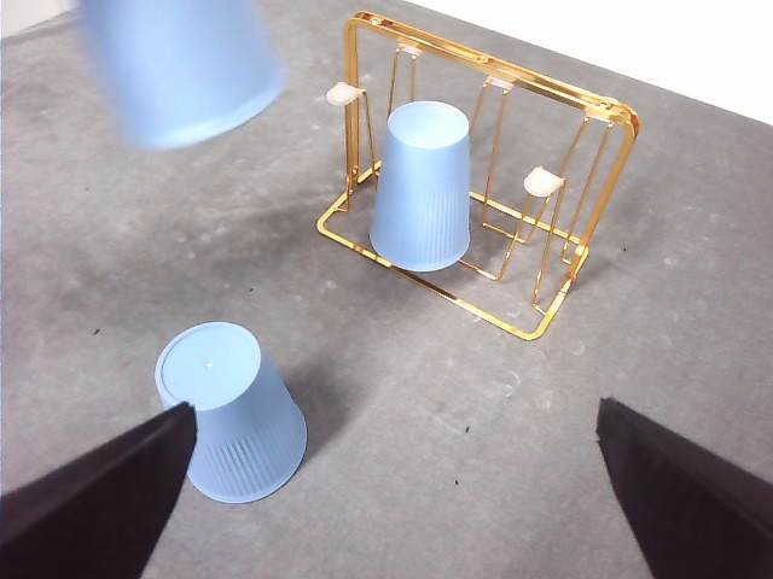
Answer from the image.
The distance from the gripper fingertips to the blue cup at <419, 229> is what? 28.9 cm
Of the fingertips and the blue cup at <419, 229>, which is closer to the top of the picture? the blue cup at <419, 229>
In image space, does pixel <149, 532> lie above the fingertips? no
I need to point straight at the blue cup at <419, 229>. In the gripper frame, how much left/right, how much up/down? right: 1.7 cm, then down: 3.4 cm
